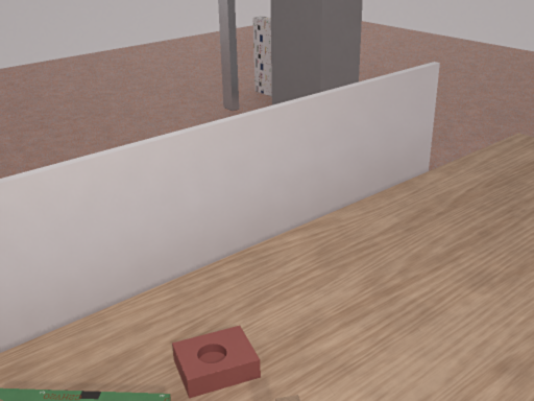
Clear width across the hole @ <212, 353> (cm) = 4.0
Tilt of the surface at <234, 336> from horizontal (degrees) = 0
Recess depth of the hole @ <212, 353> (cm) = 1.4
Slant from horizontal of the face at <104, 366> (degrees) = 0
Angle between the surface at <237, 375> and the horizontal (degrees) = 90
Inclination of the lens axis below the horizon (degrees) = 26
